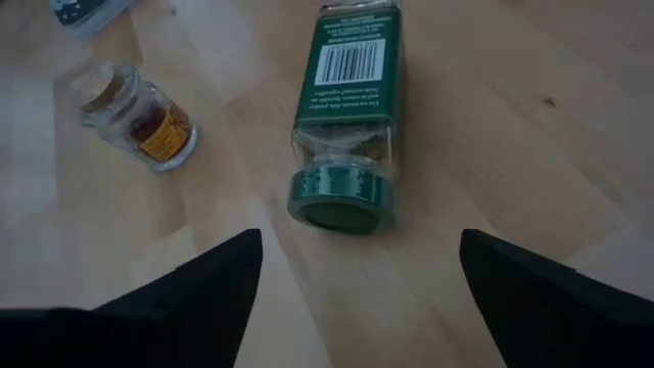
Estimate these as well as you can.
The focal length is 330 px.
Operator: Setting something down next to the small cork-topped spice jar at pixel <137, 118> but not between the green-lidded spice jar at pixel <348, 118> and the small cork-topped spice jar at pixel <137, 118>, which side of the small cork-topped spice jar at pixel <137, 118> should it go, right or left?
Robot: Left
Operator: If some code reports x(the green-lidded spice jar at pixel <348, 118>) > x(the small cork-topped spice jar at pixel <137, 118>) for this photo, which way across the image, left or right, does its x-axis run?
Robot: Right
